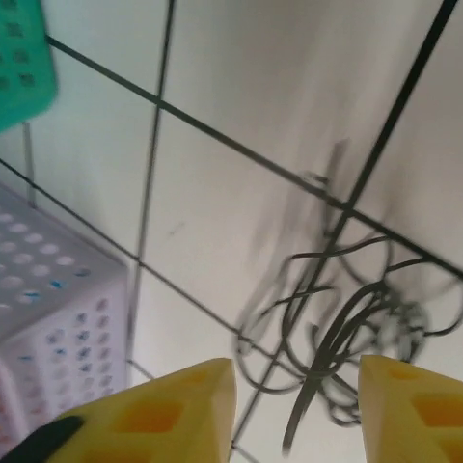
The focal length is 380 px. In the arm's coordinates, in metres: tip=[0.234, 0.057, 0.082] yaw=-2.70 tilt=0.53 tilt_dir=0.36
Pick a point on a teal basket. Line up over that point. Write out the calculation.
Teal basket: at (16, 76)
Where the gripper would land: (387, 256)
Error right in the picture ~ -0.171 m
Error up in the picture ~ 0.069 m
Picture right, in the arm's axes = (cos(yaw), sin(yaw)) = (cos(-2.70), sin(-2.70)) = (-0.904, -0.427)
Picture up, in the arm's axes = (-sin(yaw), cos(yaw)) = (0.427, -0.904)
Move = error right * picture right + error up * picture up = -0.171 * (-0.904, -0.427) + 0.069 * (0.427, -0.904) = (0.184, 0.011) m
Goal = tip + move = (0.234, 0.057) + (0.184, 0.011) = (0.418, 0.068) m
Length of the move = sqrt(0.184**2 + 0.011**2) = 0.184 m
Lined up before the move (within 0.02 m)? 0.184 >= 0.02, so no
